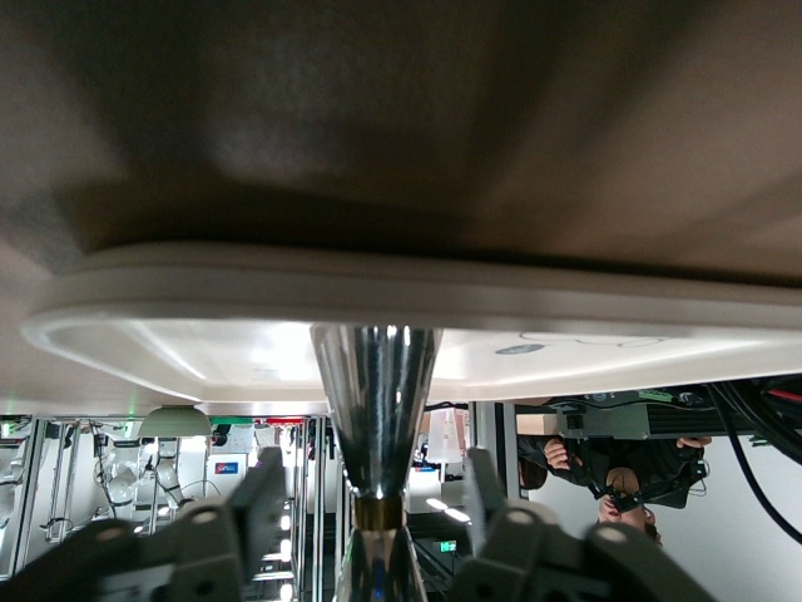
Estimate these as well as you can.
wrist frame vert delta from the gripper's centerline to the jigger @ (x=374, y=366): up by 4.8 centimeters
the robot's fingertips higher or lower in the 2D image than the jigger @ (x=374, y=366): lower
